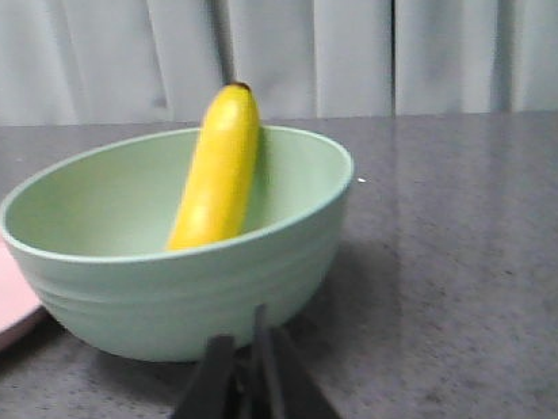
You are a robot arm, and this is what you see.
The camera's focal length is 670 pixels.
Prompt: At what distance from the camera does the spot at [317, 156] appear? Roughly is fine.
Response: 42cm.

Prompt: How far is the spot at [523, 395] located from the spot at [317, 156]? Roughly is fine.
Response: 18cm.

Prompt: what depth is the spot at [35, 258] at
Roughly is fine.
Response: 31cm.

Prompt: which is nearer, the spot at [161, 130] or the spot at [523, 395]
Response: The spot at [523, 395].

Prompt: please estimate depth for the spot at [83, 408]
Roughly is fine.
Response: 35cm.

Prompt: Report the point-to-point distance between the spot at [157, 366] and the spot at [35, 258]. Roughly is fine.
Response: 11cm.

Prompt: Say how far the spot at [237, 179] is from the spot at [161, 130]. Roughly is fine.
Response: 43cm.

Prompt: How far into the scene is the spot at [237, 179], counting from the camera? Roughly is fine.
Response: 42cm.

